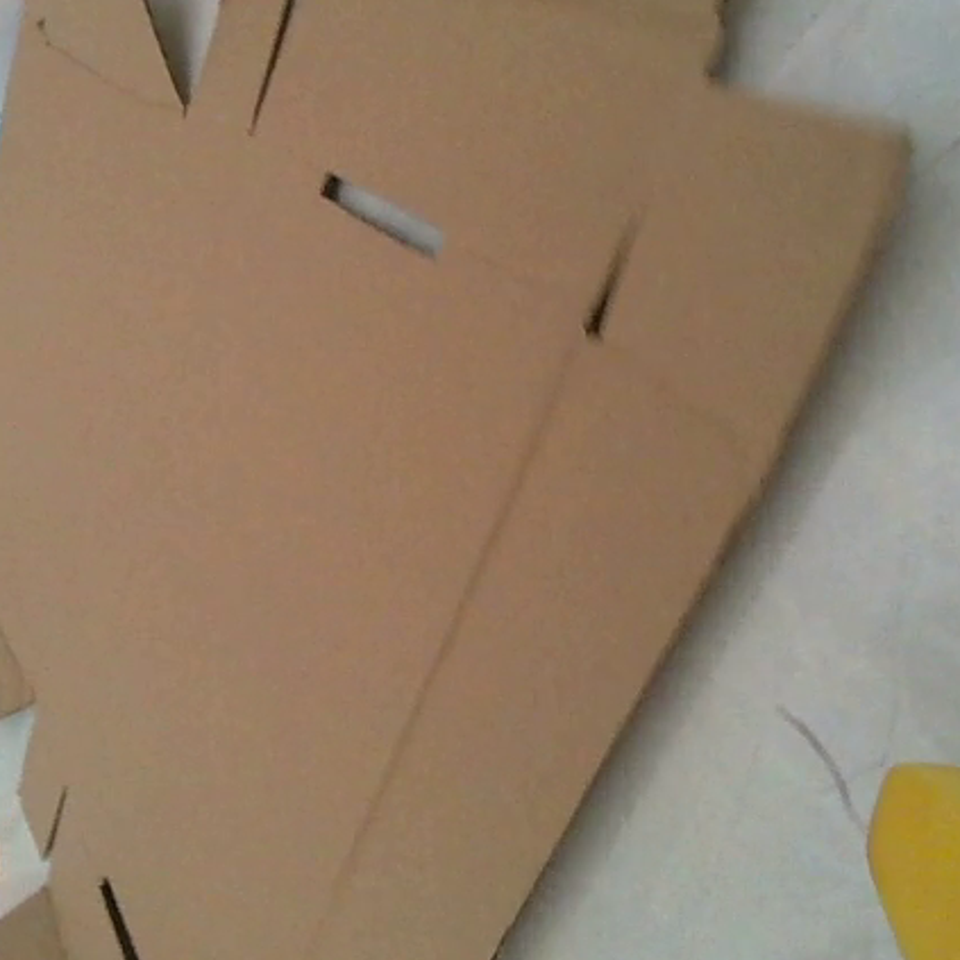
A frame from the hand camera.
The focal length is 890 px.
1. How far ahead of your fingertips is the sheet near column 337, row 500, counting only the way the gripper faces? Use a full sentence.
The along-axis distance from the fingertips to the sheet near column 337, row 500 works out to 5.9 inches.
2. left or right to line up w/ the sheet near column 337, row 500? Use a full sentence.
For alignment with the sheet near column 337, row 500, the direction of travel is left.
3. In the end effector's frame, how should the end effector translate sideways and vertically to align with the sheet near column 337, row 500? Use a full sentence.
The gripper should go 0.9 inches to the left and 1.6 inches down.
